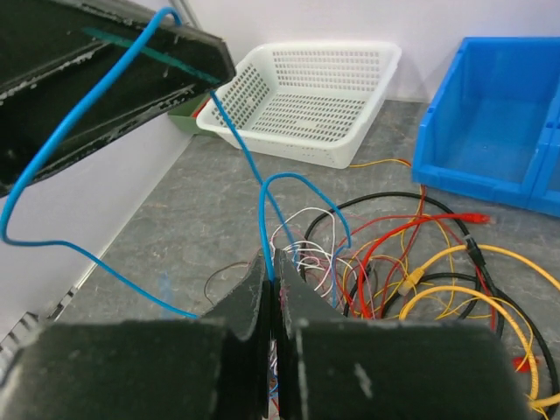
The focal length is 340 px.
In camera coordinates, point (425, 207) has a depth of 0.525 m.
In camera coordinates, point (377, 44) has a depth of 0.627 m.
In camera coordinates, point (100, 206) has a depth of 0.775 m.
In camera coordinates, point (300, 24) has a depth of 0.685 m.
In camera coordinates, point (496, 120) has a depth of 0.566 m.
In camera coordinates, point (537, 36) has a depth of 0.494 m.
